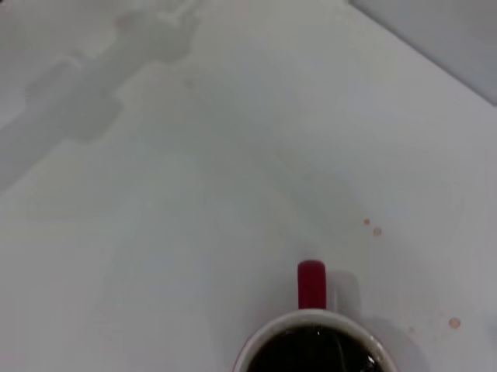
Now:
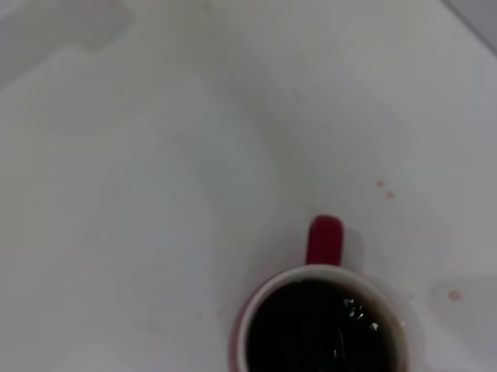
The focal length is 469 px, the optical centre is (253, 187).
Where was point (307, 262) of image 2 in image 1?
[298, 306]
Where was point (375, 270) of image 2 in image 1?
[372, 308]
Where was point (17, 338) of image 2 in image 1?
out of view
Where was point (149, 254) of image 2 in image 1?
[151, 320]
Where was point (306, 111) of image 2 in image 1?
[286, 163]
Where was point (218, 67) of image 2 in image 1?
[201, 134]
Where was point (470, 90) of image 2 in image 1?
[439, 122]
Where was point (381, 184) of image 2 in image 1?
[367, 222]
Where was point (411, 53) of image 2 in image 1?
[379, 96]
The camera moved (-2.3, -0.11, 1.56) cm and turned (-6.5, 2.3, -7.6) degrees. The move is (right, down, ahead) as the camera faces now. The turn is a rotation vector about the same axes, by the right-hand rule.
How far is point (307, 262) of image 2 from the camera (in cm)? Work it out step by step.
Match in image 1: (298, 306)
Lens distortion: small
Corrected for the turn = (298, 306) rotated by (6.5, -2.3, 7.6) degrees = (266, 254)
Parallax in x = 266 - 307 = -41 px
Pixels from centre = 266 - 253 = 13 px
Depth = (focal length × move right - pixels from centre × move ahead) / parallax = (469 × (-2.3) - 13 × 1.56) / (-41) = (-1078.7 - 20.28) / (-41) = -1098.98 / (-41) = 26.8 cm
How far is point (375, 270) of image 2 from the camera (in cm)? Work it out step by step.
Match in image 1: (372, 308)
Lens distortion: small
Corrected for the turn = (372, 308) rotated by (6.5, -2.3, 7.6) degrees = (337, 265)
Parallax in x = 337 - 375 = -38 px
Pixels from centre = 337 - 253 = 84 px
Depth = (focal length × move right - pixels from centre × move ahead) / parallax = (469 × (-2.3) - 84 × 1.56) / (-38) = (-1078.7 - 131.04) / (-38) = -1209.74 / (-38) = 31.8 cm
